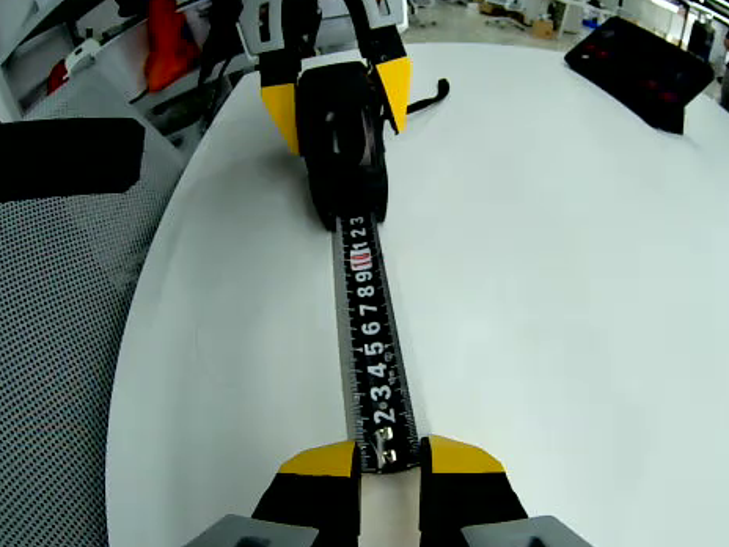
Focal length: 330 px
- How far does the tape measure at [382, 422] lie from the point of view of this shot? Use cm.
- 11.9 cm.
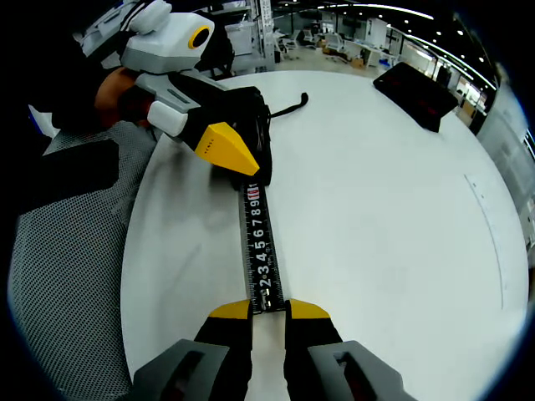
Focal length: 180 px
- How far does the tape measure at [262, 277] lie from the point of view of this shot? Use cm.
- 11.4 cm.
